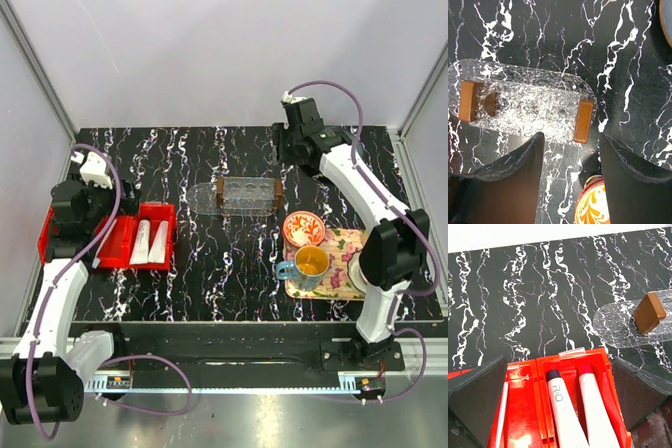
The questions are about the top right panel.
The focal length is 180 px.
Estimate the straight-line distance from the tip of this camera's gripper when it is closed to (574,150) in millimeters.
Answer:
193

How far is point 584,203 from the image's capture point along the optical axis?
0.951 ft

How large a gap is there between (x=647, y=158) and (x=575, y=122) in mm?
164

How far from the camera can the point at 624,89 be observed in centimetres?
30.7

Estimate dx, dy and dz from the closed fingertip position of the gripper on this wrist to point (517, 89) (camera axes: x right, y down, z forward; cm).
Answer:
(-7.1, -5.3, 11.8)

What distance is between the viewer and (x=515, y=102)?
0.270m

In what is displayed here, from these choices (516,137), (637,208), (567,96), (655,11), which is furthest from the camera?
(516,137)

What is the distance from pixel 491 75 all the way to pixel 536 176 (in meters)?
0.277

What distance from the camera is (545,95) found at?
26.1cm

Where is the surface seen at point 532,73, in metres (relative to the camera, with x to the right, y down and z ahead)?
(-0.048, -0.069, 0.331)

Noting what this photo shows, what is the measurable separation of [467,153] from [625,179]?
37.3cm

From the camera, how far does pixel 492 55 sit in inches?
13.54

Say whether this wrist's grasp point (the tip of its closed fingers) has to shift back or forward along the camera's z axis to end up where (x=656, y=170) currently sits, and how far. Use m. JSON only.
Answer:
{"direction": "back", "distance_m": 0.080}

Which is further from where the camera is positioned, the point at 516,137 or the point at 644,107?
the point at 516,137

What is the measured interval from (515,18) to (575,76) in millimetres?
148

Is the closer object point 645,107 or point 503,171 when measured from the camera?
point 503,171

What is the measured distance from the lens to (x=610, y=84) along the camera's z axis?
31.0cm

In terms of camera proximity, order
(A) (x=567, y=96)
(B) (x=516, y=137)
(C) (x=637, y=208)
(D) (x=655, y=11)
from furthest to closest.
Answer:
(B) (x=516, y=137)
(D) (x=655, y=11)
(A) (x=567, y=96)
(C) (x=637, y=208)

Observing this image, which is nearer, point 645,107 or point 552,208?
point 645,107

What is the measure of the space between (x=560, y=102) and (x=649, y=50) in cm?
17.5

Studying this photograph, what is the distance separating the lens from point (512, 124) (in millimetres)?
275

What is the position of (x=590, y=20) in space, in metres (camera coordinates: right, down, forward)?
(0.051, -0.155, 0.305)

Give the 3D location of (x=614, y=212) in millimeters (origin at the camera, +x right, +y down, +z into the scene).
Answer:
(28, 52, 92)

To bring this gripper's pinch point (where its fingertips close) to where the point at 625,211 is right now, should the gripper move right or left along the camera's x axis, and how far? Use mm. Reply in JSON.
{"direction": "right", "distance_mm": 17}

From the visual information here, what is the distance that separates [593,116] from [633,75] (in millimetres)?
97

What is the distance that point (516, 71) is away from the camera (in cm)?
33.7

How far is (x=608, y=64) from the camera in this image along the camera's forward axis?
0.307m
